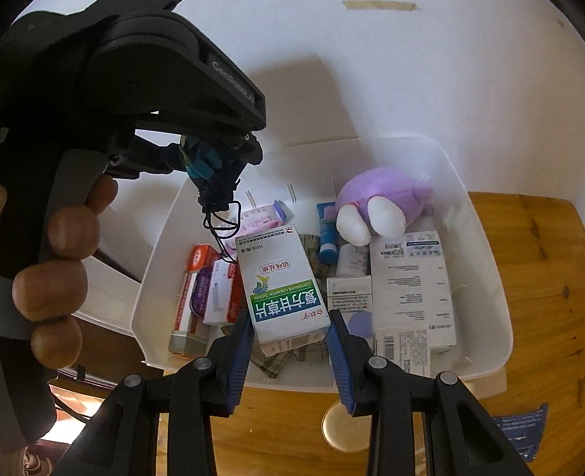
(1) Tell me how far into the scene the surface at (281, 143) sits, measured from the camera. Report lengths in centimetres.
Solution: Around 27.1 cm.
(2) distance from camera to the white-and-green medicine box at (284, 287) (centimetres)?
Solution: Around 12.1 cm.
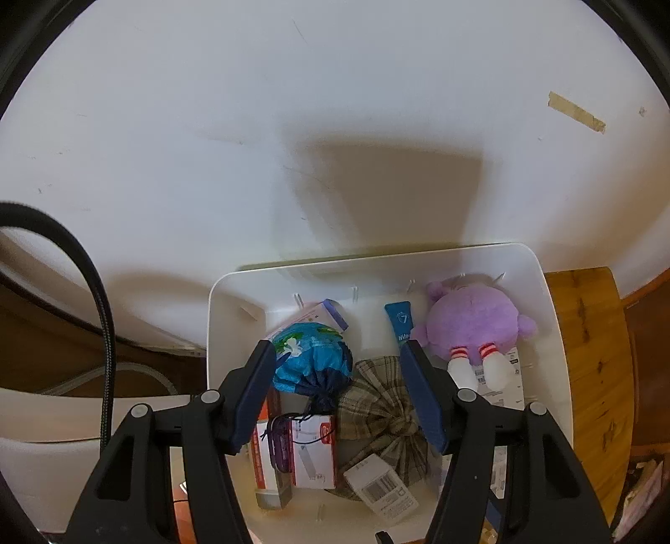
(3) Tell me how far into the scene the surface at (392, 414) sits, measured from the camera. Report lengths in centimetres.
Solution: Around 19.5 cm.
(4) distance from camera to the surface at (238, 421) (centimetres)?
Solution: Around 6.8 cm.
